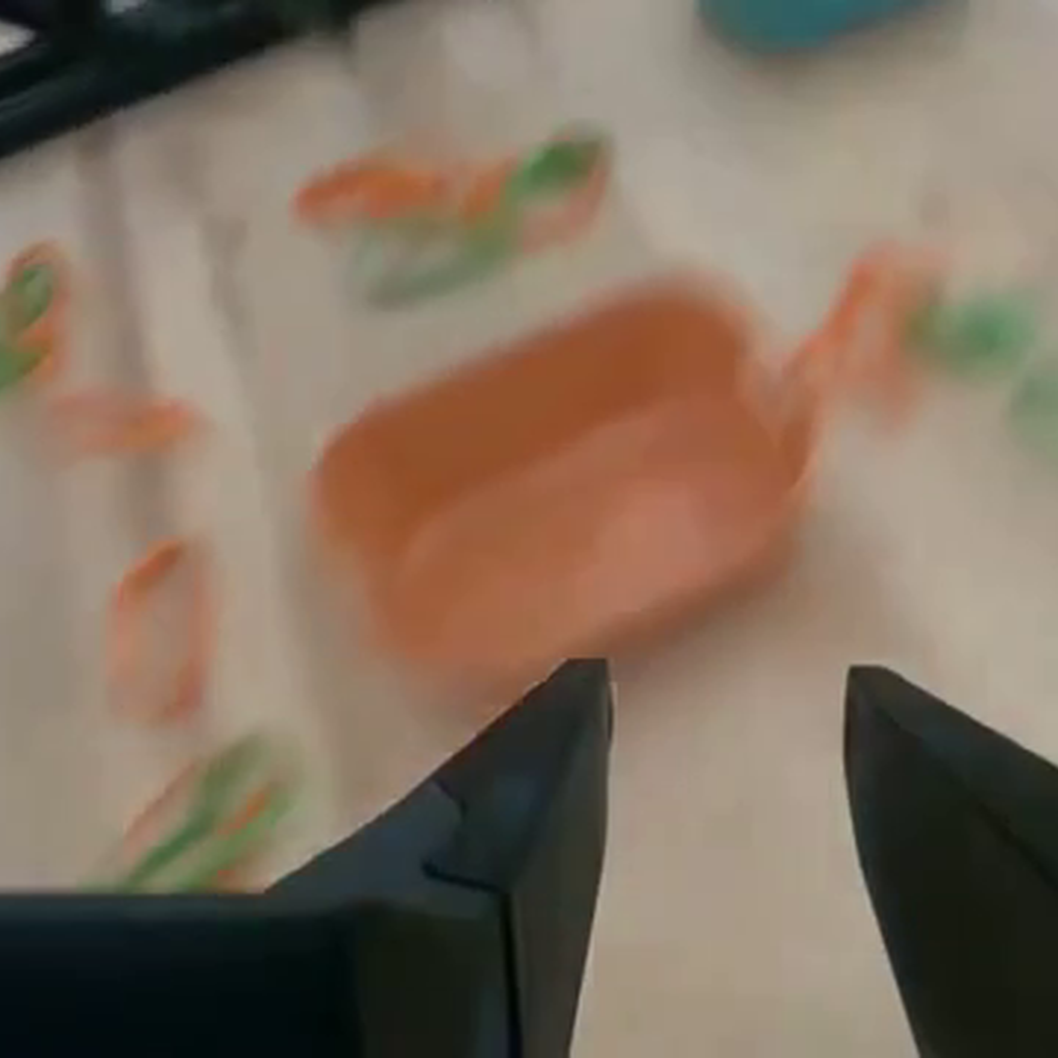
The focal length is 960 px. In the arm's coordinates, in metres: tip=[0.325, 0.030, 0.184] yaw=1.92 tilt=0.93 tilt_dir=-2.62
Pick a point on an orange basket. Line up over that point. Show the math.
Orange basket: at (559, 498)
Going straight down, the gripper lands at: (825, 948)
Offset right in the picture ≈ -0.085 m
Offset up in the picture ≈ 0.160 m
Picture right, in the arm's axes = (cos(yaw), sin(yaw)) = (cos(1.92), sin(1.92)) = (-0.342, 0.940)
Picture up, in the arm's axes = (-sin(yaw), cos(yaw)) = (-0.940, -0.342)
Move = offset right × picture right + offset up × picture up = -0.085 × (-0.342, 0.940) + 0.160 × (-0.940, -0.342) = (-0.121, -0.135) m
Target = tip + move = (0.325, 0.030) + (-0.121, -0.135) = (0.204, -0.105) m
Distance to move = √((-0.121)² + (-0.135)²) = 0.181 m
Already lined up (within 0.02 m)? 0.181 ≥ 0.02, so no
